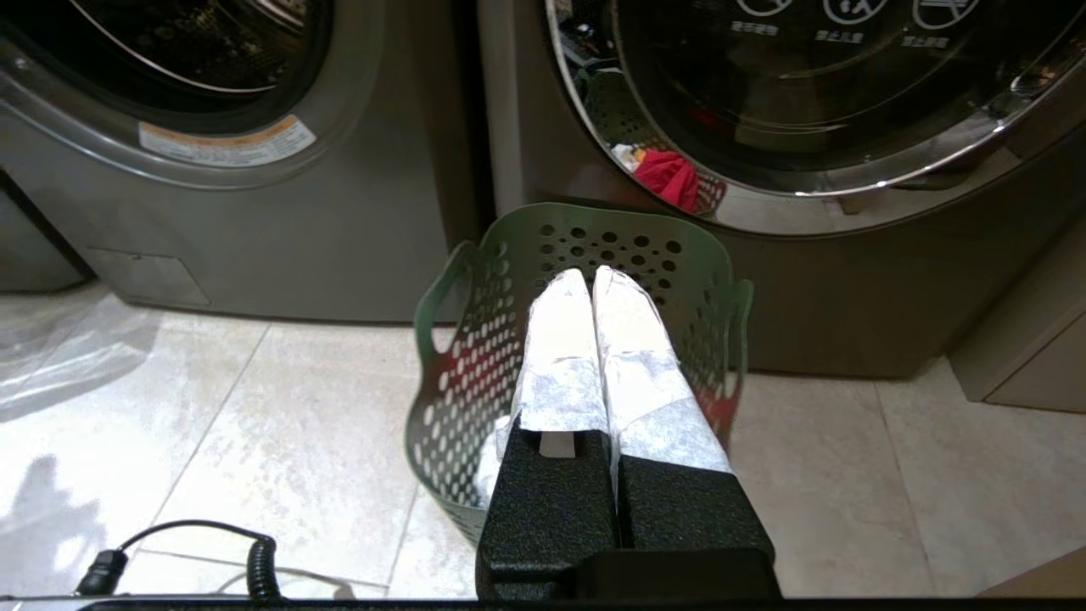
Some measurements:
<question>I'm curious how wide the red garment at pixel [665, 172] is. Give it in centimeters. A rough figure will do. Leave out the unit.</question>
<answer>5</answer>
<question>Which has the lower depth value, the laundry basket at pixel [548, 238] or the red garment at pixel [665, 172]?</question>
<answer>red garment</answer>
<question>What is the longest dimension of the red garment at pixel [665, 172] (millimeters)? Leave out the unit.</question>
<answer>73</answer>
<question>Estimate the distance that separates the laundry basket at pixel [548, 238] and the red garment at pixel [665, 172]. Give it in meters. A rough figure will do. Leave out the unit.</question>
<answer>0.17</answer>
